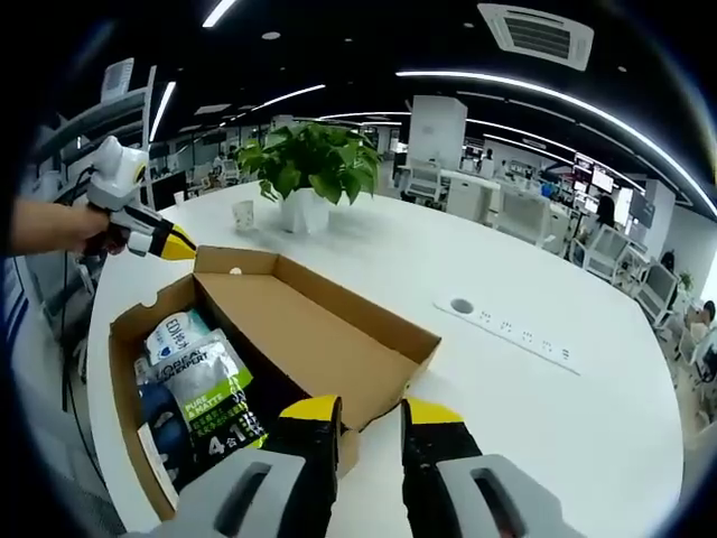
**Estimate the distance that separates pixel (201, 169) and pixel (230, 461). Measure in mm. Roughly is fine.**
6709

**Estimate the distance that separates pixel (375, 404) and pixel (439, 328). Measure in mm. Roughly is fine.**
203

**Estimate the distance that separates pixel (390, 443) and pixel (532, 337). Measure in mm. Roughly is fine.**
295

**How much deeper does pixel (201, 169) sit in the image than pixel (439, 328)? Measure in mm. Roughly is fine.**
3951

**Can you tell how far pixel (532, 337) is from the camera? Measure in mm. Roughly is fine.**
327

